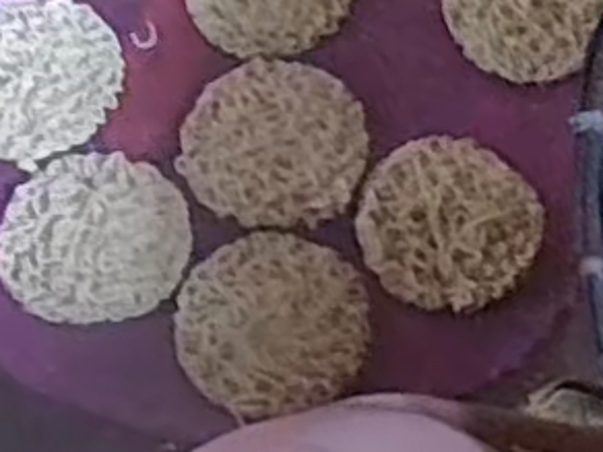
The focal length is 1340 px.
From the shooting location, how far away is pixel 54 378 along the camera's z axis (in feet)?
1.774

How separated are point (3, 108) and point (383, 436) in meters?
0.276

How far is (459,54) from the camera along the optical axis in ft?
1.925

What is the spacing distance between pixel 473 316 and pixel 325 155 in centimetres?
9.2

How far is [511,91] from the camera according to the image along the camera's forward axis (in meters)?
0.583

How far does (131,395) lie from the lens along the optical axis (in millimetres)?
537

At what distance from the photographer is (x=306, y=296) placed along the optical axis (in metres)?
0.550

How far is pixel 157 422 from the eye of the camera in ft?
1.756

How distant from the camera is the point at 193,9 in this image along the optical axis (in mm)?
592

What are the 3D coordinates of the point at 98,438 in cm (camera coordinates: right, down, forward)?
(-7.9, 8.3, 53.3)

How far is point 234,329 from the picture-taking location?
0.543 meters

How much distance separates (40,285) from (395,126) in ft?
0.531

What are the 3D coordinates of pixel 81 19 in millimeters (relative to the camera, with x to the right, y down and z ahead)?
(-95, -89, 587)

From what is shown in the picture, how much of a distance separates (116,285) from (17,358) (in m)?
0.048

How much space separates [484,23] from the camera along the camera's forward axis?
58.6 cm

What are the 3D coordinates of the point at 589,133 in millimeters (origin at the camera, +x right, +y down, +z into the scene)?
(77, -25, 352)

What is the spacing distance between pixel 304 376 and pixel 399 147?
10.7 centimetres

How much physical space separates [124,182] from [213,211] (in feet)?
0.127
